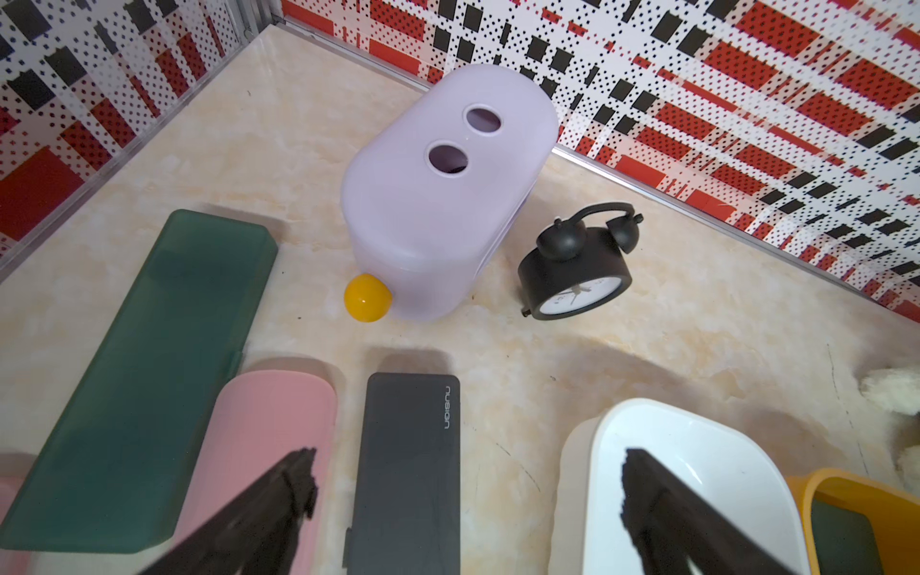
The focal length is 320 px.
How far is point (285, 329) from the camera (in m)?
0.254
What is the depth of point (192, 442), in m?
0.199
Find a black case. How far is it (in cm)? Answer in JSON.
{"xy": [404, 534], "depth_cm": 20.2}
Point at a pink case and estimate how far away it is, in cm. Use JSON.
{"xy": [273, 416], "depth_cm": 22.5}
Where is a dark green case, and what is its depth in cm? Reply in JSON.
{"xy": [100, 498], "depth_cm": 17.8}
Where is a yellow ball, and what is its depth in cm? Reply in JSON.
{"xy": [369, 298], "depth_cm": 21.0}
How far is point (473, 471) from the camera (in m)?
0.247
